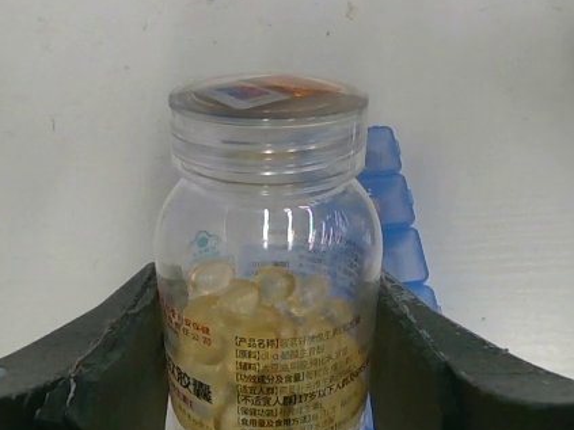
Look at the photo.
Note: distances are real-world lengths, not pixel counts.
The direct distance between the spot at pixel [296, 73] and the spot at pixel [159, 400] works out to 23.6 cm.
The difference in camera distance, the spot at pixel [148, 145] minus the orange-tan pills at [244, 297], is 19.6 cm.
Judging by eye, the spot at pixel [448, 25] is 32.9 cm from the camera.
From the orange-tan pills at [244, 297] to the spot at pixel [269, 414] it is 2.8 cm.
Seen from the camera, the spot at pixel [559, 79] lies at a depth of 30.3 cm.
The image puts the spot at pixel [159, 400] at a depth of 11.9 cm.
Judging by eye, the spot at pixel [296, 73] is 31.6 cm from the camera.
